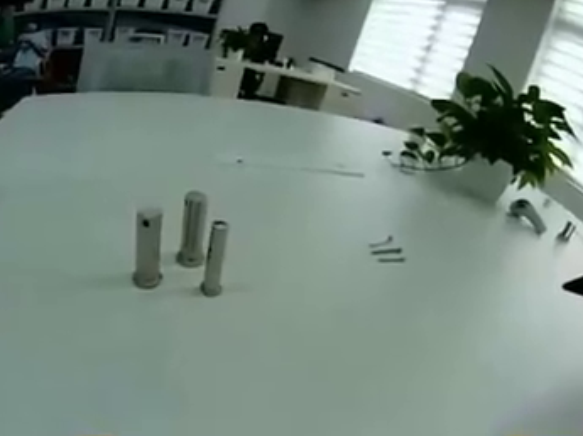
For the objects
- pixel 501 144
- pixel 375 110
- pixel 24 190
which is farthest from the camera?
pixel 375 110

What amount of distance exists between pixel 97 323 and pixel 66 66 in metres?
4.987

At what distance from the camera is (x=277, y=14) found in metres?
4.654

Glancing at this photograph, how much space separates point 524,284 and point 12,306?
0.662 metres

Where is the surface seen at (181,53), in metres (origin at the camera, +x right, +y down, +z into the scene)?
(-0.339, -0.533, 1.009)

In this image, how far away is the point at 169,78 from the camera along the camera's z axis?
1.018 m

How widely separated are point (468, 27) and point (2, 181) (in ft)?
11.365

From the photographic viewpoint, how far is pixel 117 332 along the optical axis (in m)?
0.224

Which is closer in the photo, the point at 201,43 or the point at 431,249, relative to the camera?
the point at 431,249

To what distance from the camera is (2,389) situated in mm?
151

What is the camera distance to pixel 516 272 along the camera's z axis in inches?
20.37

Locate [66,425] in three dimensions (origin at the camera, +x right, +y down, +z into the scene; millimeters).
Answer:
(-133, 111, 151)

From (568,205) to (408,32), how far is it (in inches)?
93.54

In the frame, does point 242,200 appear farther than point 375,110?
No

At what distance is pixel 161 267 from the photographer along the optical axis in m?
0.299

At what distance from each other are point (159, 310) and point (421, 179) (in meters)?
0.726

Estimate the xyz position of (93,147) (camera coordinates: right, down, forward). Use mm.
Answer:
(-319, -128, 515)

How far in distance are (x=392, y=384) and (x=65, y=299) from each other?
0.267 metres

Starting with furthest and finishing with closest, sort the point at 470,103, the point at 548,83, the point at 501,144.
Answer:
1. the point at 548,83
2. the point at 470,103
3. the point at 501,144

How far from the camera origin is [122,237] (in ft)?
1.065

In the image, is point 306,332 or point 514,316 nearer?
point 306,332

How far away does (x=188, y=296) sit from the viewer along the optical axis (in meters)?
0.276

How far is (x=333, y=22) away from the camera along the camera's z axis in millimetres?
4278
